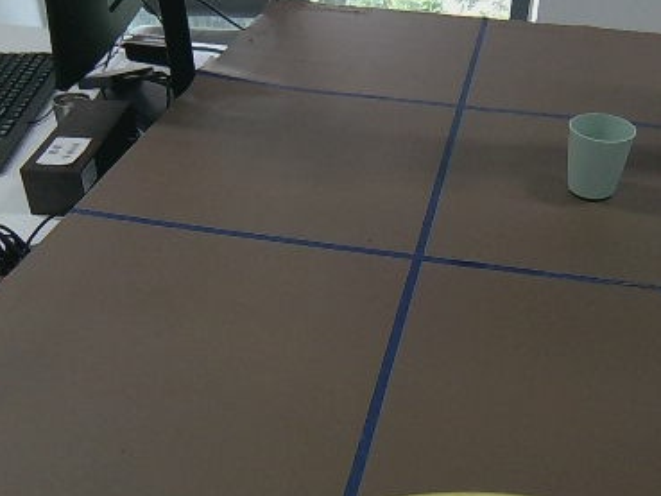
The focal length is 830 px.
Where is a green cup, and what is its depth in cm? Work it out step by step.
Position in the image: (599, 136)
Endpoints: (601, 113), (601, 199)
Size in pixels = 199 - 113 = 86 px
Physical size: about 10.5 cm
Distance = focal length * physical size / size in pixels = 830 * 10.5 / 86 = 101.3 cm
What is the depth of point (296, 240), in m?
0.910
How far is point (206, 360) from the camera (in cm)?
74.8
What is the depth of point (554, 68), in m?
1.330
